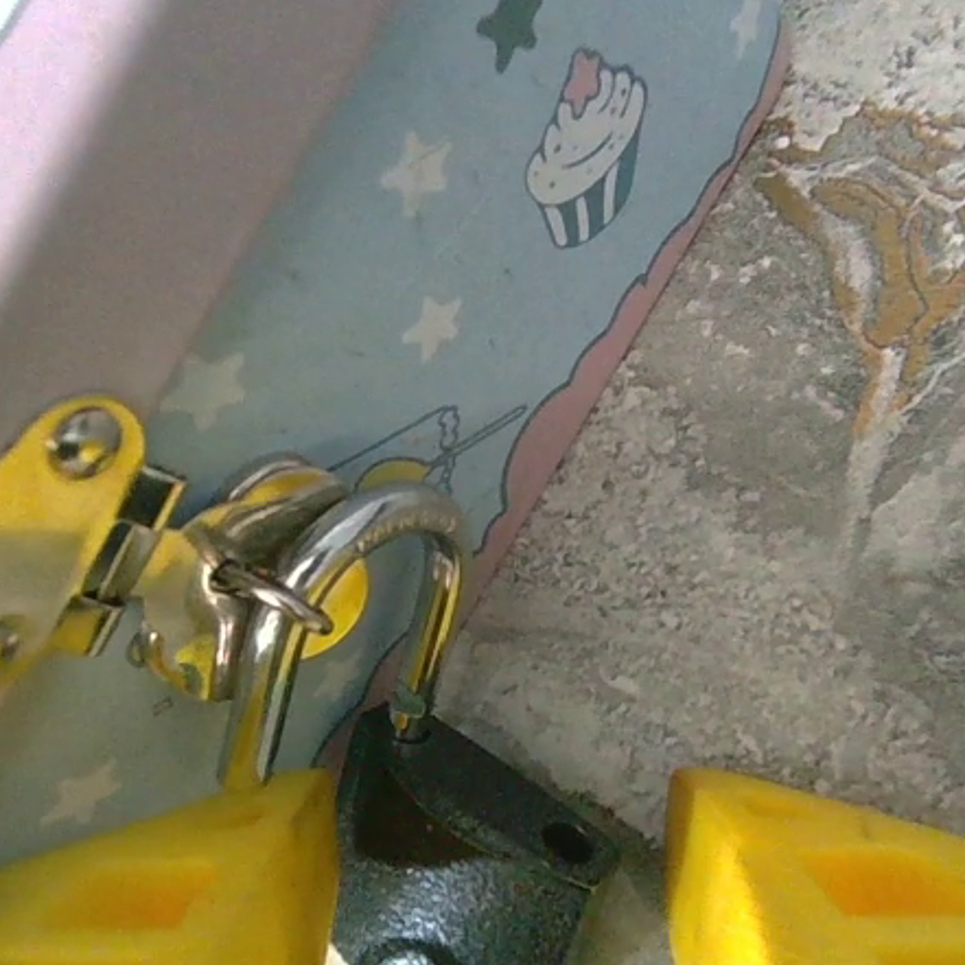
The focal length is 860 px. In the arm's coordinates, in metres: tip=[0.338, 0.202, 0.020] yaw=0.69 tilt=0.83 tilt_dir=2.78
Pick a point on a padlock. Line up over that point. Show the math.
Padlock: pixel (473, 867)
Where the gripper would land: (507, 808)
Gap right in the image ≈ 0.000 m
Gap up in the image ≈ -0.005 m
Image right, in the arm's axes = (cos(yaw), sin(yaw)) = (cos(0.69), sin(0.69)) = (0.771, 0.637)
Image up, in the arm's axes = (-sin(yaw), cos(yaw)) = (-0.637, 0.771)
Move = gap right * image right + gap up * image up = 0.000 * (0.771, 0.637) + (-0.005) * (-0.637, 0.771) = (0.003, -0.004) m
Goal = tip + move = (0.338, 0.202) + (0.003, -0.004) = (0.341, 0.198) m
Distance to move = sqrt(0.003^2 + (-0.004)^2) = 0.005 m
Lined up already (within 0.02 m)? 0.005 < 0.02, so yes
